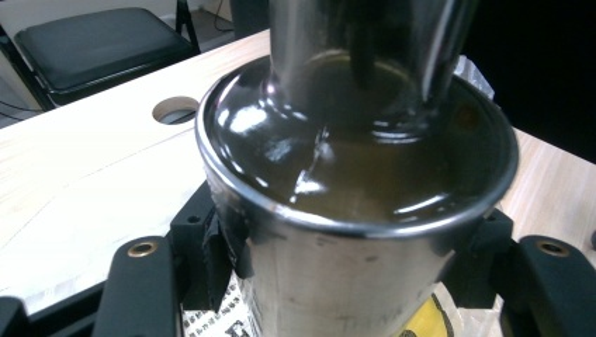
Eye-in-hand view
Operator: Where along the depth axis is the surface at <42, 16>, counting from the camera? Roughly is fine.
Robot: 116 cm
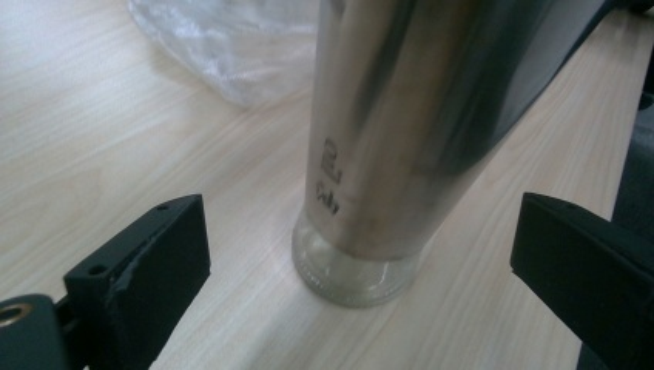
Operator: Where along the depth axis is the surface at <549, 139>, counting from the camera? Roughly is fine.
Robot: 25 cm
